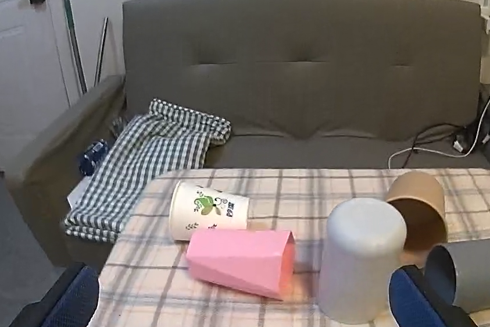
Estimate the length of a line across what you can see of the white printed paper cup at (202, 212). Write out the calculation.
Real size ≈ 8.2 cm
Opposite edges: (170, 210), (247, 215)
Size in the image = √((247 − 170)² + (215 − 210)²) = 77 px
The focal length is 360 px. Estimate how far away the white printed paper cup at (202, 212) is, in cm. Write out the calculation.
Distance = focal length × real size ÷ size in the image = 360 × 8.2 ÷ 77 = 38.3 cm
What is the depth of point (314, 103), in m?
1.041
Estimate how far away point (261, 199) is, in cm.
47.7
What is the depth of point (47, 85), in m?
1.314
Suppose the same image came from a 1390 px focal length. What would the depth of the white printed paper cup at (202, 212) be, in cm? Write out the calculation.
Distance = focal length × real size ÷ size in the image = 1390 × 8.2 ÷ 77 = 148.0 cm
